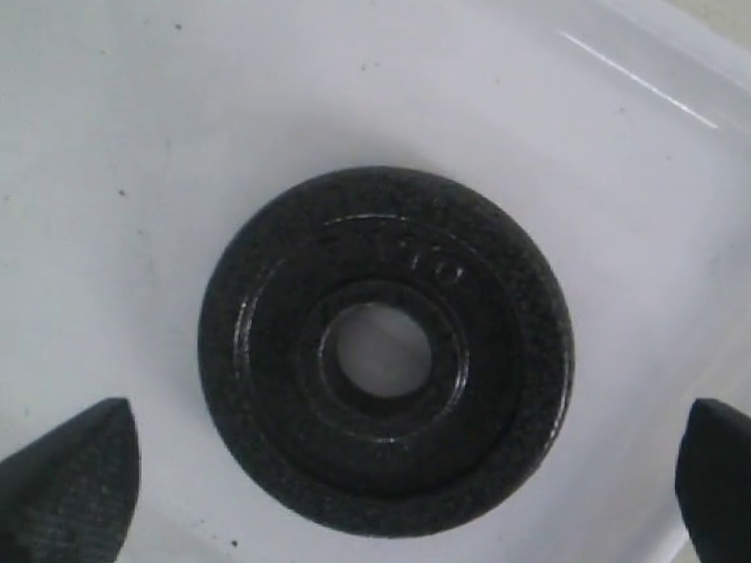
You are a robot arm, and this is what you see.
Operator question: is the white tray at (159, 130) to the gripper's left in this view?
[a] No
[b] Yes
b
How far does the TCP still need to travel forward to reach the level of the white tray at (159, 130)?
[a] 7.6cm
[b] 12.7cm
a
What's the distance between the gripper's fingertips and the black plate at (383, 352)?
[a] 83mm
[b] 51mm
b
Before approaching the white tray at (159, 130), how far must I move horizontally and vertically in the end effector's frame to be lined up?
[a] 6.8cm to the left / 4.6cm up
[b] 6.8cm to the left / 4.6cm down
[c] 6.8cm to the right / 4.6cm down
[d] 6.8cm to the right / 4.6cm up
a
